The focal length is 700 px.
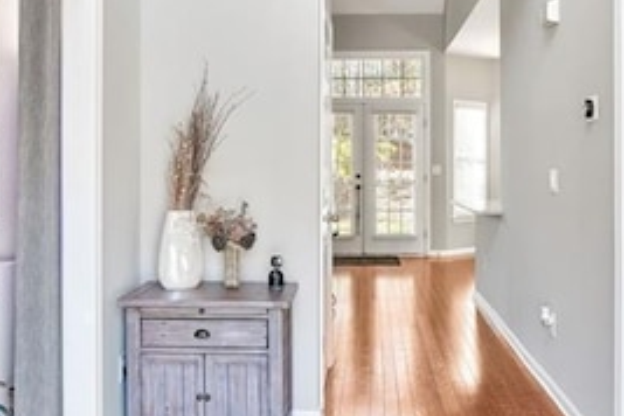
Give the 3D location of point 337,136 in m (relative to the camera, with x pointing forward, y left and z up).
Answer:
(9.48, -0.37, 0.98)

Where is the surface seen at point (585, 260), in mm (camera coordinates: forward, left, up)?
(3141, -1257, -238)

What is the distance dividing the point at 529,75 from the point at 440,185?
541 cm

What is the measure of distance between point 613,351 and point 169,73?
230 cm

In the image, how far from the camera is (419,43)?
30.7 ft

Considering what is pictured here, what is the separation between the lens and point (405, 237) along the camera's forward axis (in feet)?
31.5

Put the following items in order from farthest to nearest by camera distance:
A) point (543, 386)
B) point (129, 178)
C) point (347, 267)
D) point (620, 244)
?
point (347, 267) → point (543, 386) → point (129, 178) → point (620, 244)

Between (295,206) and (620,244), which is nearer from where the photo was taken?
(620,244)

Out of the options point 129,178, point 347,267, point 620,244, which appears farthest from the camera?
point 347,267

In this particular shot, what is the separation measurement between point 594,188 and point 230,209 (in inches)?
65.0

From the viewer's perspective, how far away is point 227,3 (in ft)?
10.7

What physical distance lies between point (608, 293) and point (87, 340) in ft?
7.00

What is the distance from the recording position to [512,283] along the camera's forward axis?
4.69 meters

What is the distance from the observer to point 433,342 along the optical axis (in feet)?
16.4

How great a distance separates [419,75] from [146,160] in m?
6.74

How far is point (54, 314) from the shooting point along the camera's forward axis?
2824 millimetres

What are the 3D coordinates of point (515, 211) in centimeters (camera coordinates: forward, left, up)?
(455, -135, -2)

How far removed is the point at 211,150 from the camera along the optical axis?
3271 millimetres

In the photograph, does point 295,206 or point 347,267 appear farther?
point 347,267

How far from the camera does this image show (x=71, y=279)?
2.83 meters

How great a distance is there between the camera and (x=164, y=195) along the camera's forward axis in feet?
10.8

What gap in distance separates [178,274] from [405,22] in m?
7.09
